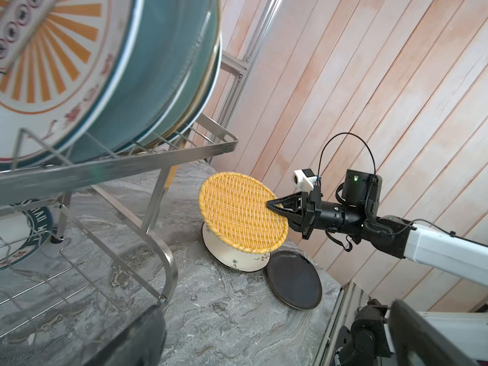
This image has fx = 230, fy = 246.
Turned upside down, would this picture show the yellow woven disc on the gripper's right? Yes
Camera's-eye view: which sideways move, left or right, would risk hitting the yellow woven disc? Left
